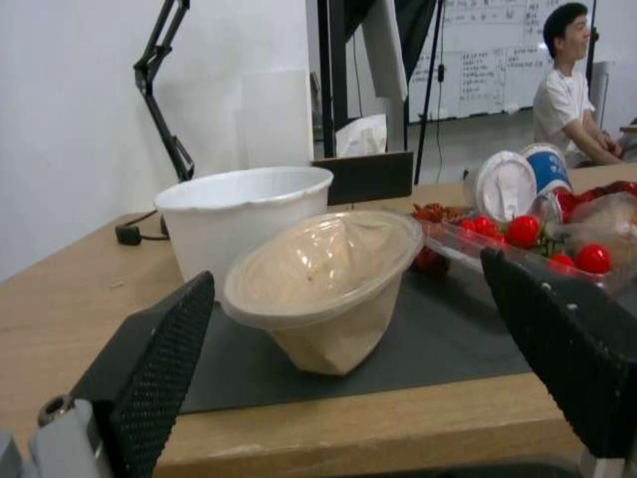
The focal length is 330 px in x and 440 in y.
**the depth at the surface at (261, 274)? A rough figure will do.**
around 0.27 m

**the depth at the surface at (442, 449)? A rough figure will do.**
around 0.20 m

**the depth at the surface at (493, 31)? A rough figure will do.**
around 2.40 m

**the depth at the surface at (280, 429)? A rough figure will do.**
around 0.21 m

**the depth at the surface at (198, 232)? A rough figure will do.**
around 0.32 m

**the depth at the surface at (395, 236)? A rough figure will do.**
around 0.31 m

